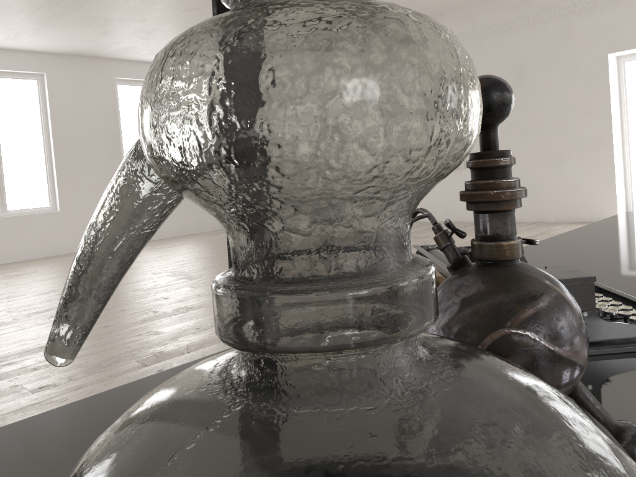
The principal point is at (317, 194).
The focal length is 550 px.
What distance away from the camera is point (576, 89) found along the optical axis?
345 inches

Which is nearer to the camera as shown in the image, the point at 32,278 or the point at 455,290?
the point at 455,290

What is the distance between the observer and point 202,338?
13.2 feet

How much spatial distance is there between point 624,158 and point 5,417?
29.5 feet

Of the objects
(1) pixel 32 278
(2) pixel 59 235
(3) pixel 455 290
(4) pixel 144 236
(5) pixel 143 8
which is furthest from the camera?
(2) pixel 59 235

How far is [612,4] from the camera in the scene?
8307mm

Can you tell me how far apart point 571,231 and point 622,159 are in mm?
8105

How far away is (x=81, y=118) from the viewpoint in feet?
35.4

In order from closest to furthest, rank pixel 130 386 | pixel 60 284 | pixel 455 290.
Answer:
pixel 455 290 → pixel 130 386 → pixel 60 284

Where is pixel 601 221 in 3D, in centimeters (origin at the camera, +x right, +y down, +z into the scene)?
(99, 9, 192)

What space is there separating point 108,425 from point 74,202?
36.2 ft

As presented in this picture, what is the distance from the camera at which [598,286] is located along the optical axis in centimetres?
88

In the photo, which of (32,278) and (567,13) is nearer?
(32,278)

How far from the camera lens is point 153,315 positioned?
488 cm

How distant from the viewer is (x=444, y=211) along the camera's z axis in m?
10.7

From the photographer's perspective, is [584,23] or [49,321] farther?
[584,23]

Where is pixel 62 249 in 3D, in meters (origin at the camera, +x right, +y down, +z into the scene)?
(-4.87, 1.04, 10.47)

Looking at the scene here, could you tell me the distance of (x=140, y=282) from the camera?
21.8ft

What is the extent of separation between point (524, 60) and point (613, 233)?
8.50 metres

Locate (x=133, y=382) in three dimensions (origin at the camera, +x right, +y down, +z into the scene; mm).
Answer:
(-237, 242, 705)

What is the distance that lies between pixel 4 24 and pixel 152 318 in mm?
6243

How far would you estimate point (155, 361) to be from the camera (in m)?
3.58

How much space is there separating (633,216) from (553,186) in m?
7.71
